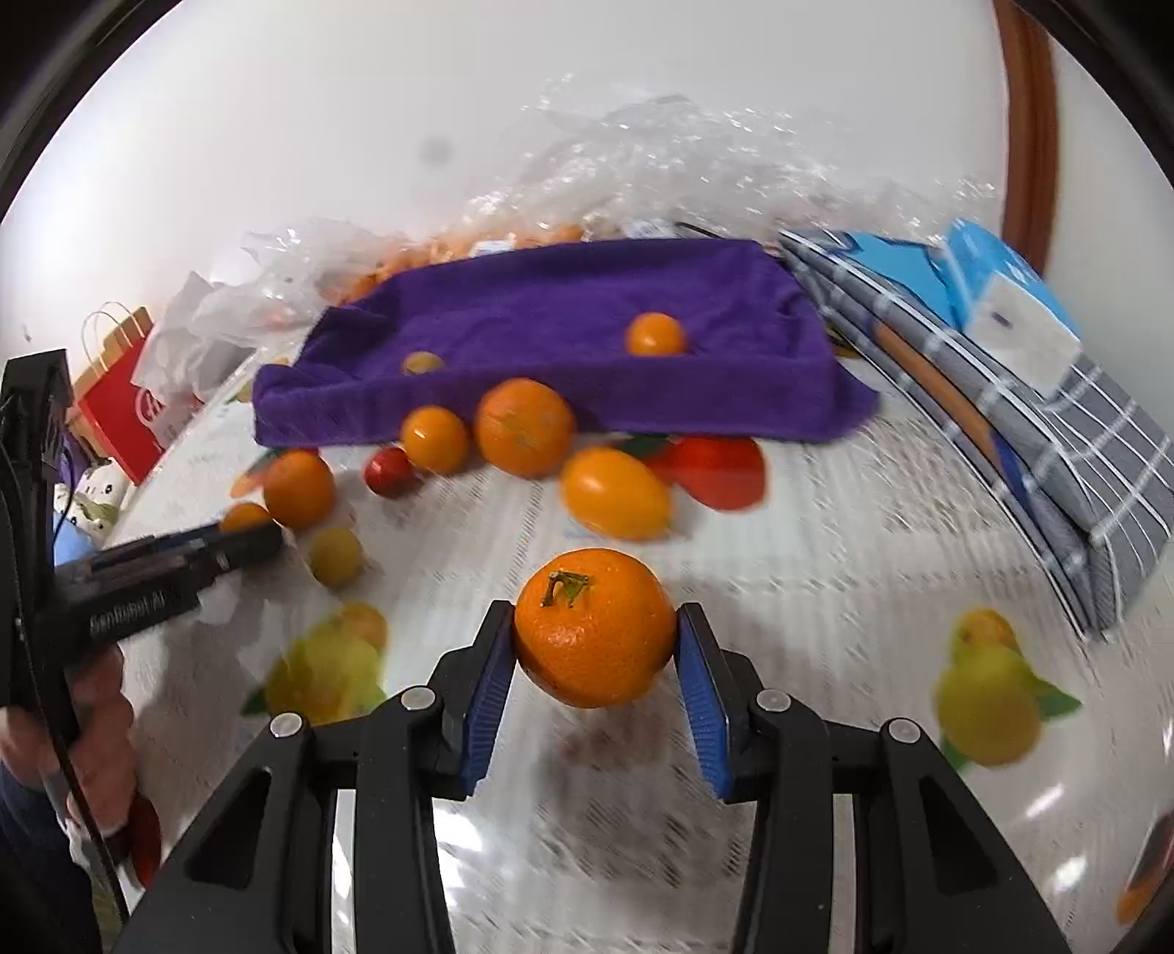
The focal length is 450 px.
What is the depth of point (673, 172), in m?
0.36
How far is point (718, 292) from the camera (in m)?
0.30
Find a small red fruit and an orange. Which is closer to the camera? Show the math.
Small red fruit: pixel (389, 472), depth ≈ 19.6 cm
Orange: pixel (593, 617), depth ≈ 9.9 cm
Comparison: 9.9 < 19.6
Closer: orange
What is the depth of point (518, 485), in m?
0.20
